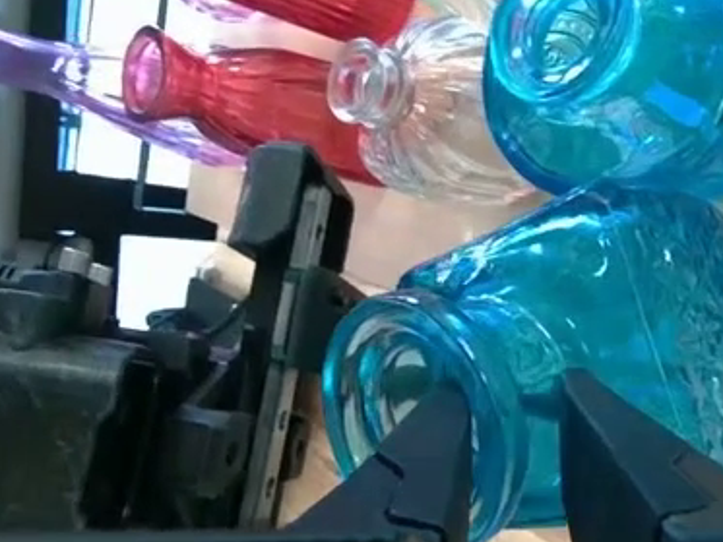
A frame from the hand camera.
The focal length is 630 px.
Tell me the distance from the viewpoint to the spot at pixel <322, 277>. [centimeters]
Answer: It's about 18.2 cm away.
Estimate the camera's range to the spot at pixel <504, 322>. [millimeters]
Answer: 108 mm or so.
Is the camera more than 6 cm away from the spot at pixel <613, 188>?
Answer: Yes.
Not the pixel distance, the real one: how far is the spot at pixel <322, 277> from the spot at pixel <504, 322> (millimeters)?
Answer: approx 82 mm
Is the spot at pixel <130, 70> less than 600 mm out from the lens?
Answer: Yes.
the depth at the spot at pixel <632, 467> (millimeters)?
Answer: 66 mm, roughly.
